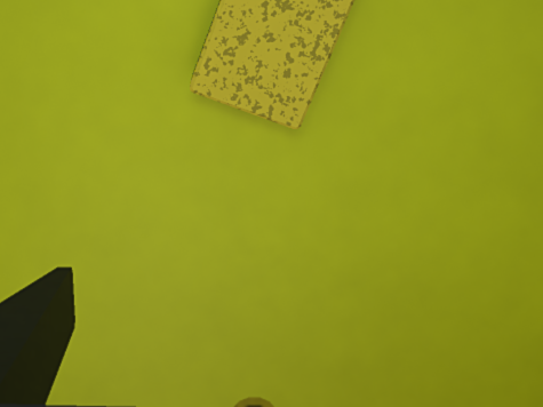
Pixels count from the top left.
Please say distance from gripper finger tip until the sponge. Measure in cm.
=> about 28.5 cm
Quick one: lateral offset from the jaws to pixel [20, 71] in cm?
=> left 15.9 cm
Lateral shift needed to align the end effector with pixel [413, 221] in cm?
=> right 9.9 cm
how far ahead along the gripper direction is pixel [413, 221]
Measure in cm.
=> about 32.0 cm
